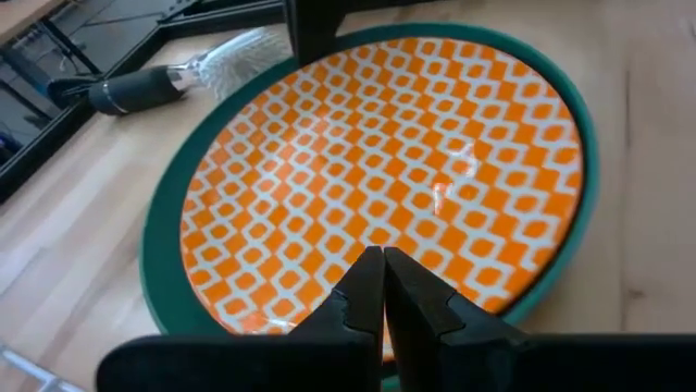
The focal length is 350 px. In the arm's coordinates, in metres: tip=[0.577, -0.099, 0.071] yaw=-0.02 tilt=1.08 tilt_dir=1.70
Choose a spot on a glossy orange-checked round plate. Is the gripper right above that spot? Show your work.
Glossy orange-checked round plate: pixel (409, 146)
Spot straight below the gripper: (415, 338)
Error right in the picture: about 0.012 m
Error up in the picture: about 0.102 m
Picture right, in the arm's axes = (cos(yaw), sin(yaw)) = (cos(-0.02), sin(-0.02)) = (1.000, -0.020)
Picture up, in the arm's axes = (-sin(yaw), cos(yaw)) = (0.020, 1.000)
Move = error right * picture right + error up * picture up = 0.012 * (1.000, -0.020) + 0.102 * (0.020, 1.000) = (0.014, 0.102) m
New position = tip + move = (0.577, -0.099) + (0.014, 0.102) = (0.591, 0.003) m
Distance to move = sqrt(0.014^2 + 0.102^2) = 0.103 m
Lined up (within 0.02 m)? 0.103 >= 0.02, so no
